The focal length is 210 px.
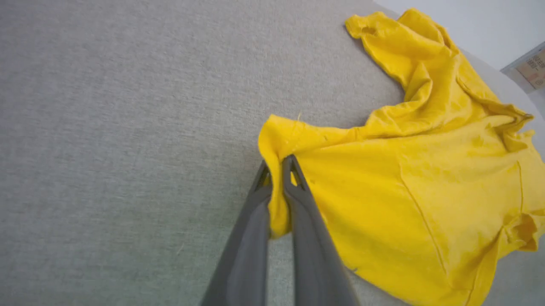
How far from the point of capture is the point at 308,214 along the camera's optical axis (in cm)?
6.9

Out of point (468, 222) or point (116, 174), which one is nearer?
point (116, 174)

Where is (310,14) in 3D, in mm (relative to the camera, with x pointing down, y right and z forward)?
(-149, 44, 234)

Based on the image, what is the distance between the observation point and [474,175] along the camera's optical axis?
0.20 m

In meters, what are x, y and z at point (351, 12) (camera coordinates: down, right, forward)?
(-0.177, 0.106, 0.273)

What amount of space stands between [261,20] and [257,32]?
0.02 meters

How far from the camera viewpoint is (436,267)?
142mm

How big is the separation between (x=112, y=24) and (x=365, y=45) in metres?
0.24

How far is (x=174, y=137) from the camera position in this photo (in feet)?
0.44

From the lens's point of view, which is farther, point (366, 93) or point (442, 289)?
point (366, 93)

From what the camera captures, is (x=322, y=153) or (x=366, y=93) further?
(x=366, y=93)

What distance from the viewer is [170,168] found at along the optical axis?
127 millimetres

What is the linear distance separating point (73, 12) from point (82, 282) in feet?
0.59

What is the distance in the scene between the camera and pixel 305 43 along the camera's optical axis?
0.21 m

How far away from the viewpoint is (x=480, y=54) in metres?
1.14

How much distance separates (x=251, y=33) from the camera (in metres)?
0.19

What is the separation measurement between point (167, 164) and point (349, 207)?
118 mm
